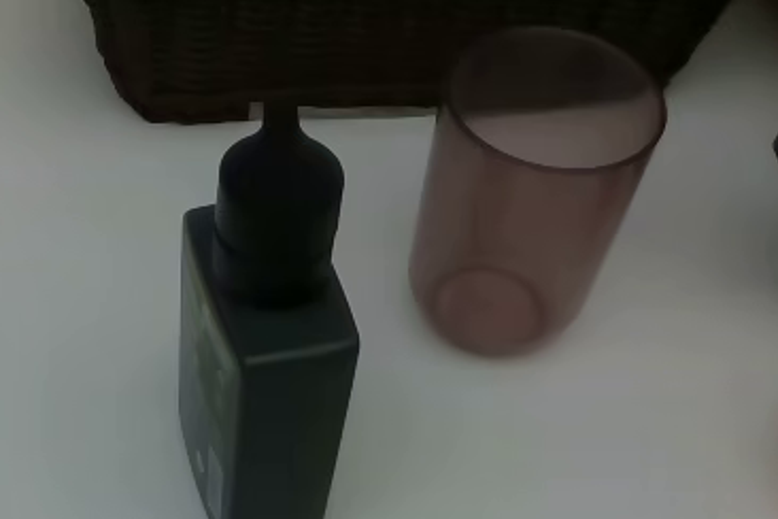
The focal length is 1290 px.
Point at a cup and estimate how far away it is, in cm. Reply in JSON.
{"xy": [530, 192], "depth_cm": 39.0}
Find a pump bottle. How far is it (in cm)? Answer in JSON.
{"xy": [268, 383], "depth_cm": 33.8}
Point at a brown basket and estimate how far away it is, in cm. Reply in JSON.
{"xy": [392, 3], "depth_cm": 47.6}
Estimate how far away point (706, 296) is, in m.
0.490
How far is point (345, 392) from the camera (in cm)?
35.2
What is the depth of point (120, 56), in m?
0.496
